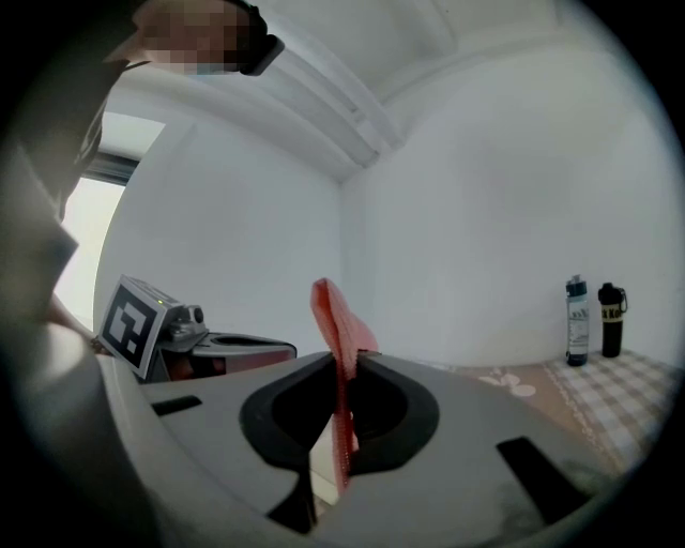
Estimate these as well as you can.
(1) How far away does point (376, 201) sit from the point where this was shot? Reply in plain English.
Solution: Its depth is about 85.9 cm.
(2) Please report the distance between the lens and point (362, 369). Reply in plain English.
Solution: I'd say 8.4 cm.
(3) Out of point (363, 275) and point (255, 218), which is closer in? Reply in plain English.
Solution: Point (255, 218), I think.
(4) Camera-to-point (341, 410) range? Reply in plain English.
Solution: Approximately 9.1 cm.
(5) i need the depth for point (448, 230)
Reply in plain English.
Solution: The camera is 60.1 cm from point (448, 230).
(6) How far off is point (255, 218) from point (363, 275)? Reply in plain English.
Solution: Just about 59.9 cm.
